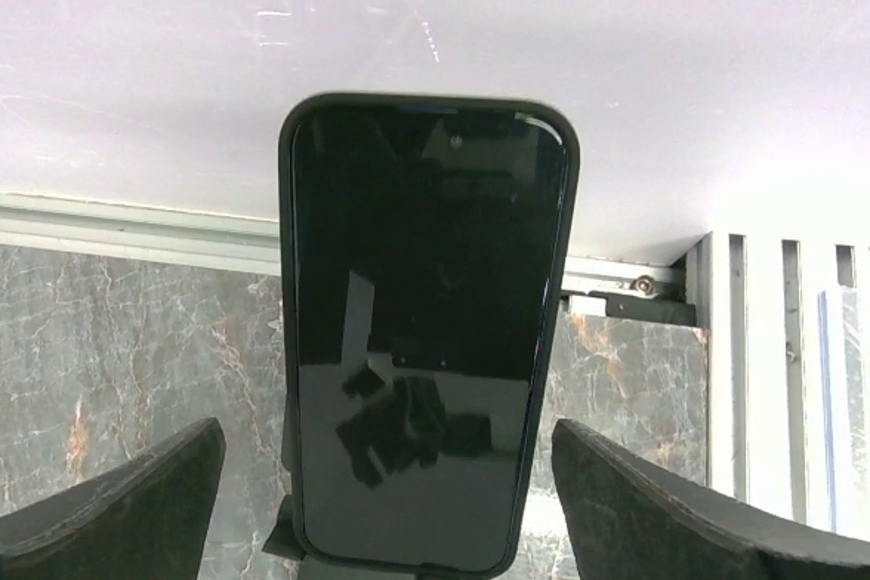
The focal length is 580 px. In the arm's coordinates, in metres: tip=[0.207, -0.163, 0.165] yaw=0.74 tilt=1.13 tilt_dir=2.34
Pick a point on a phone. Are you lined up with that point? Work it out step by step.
Phone: at (428, 204)
Spot straight below the gripper: (391, 445)
Offset right in the image ≈ 0.012 m
Offset up in the image ≈ 0.055 m
Image right, in the arm's axes = (cos(yaw), sin(yaw)) = (cos(0.74), sin(0.74)) = (0.738, 0.674)
Image up, in the arm's axes = (-sin(yaw), cos(yaw)) = (-0.674, 0.738)
Move = offset right * image right + offset up * image up = 0.012 * (0.738, 0.674) + 0.055 * (-0.674, 0.738) = (-0.028, 0.049) m
Goal = tip + move = (0.207, -0.163) + (-0.028, 0.049) = (0.179, -0.114) m
Distance to move = sqrt((-0.028)^2 + 0.049^2) = 0.056 m
Lined up (within 0.02 m)? 0.056 >= 0.02, so no
